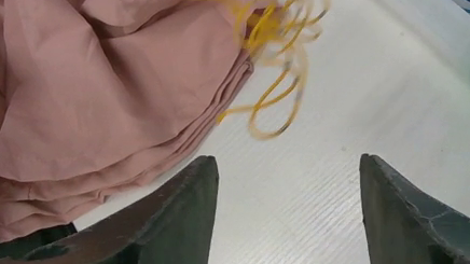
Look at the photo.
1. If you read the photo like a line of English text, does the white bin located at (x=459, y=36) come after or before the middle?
After.
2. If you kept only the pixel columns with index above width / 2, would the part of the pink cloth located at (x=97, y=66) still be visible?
No.
